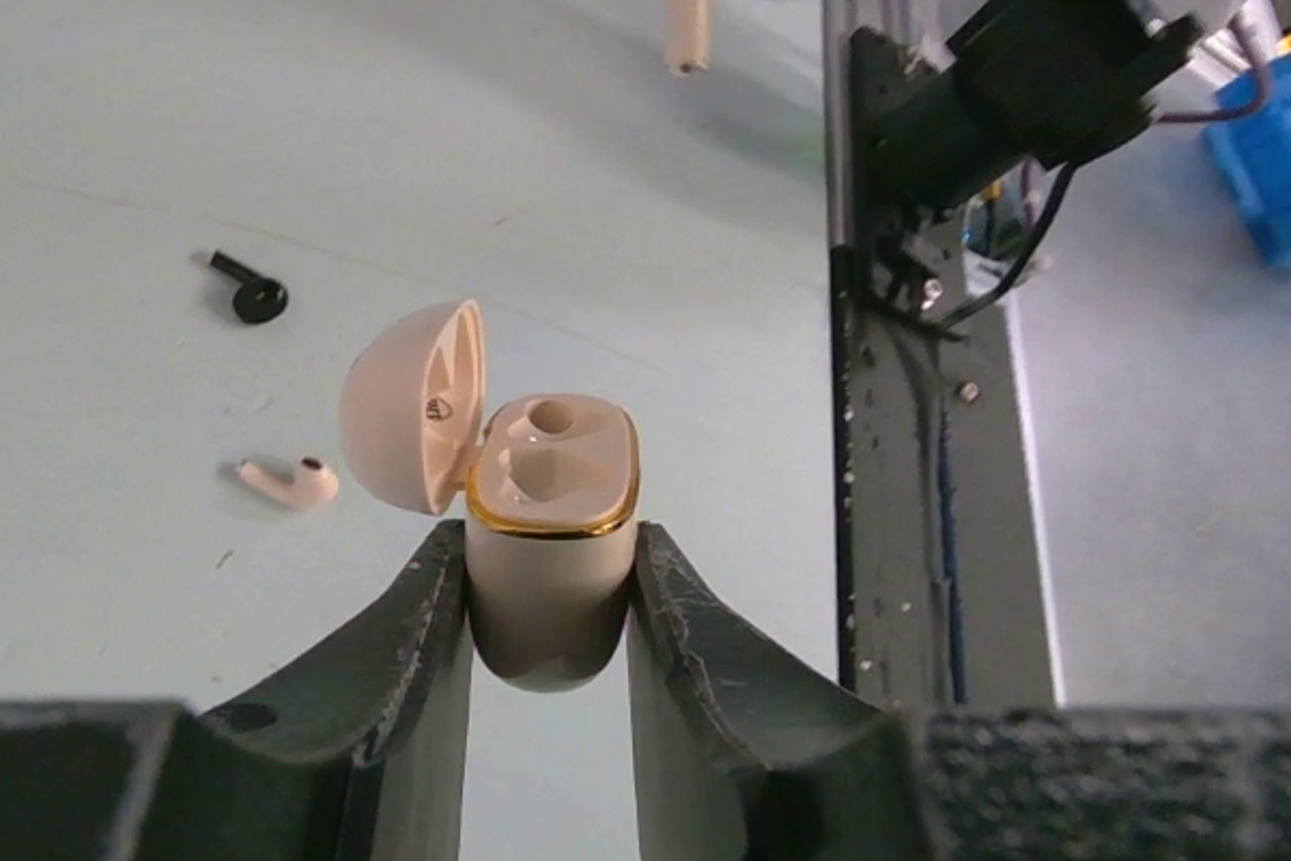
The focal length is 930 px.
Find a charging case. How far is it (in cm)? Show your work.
Pixel: (545, 470)
Opposite edges: (399, 321), (620, 628)
Span in pixels = √((620 − 399)² + (628 − 321)²) = 378 px
Actual span ≈ 5.0 cm
Depth = focal length × actual span / span in pixels = 930 × 5.0 / 378 = 12.3 cm
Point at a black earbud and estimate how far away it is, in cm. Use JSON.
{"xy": [261, 298], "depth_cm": 31.8}
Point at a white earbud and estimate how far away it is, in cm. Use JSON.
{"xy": [304, 491], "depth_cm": 29.6}
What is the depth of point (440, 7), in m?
0.411
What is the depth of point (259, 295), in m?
0.315
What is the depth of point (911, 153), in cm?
48.3
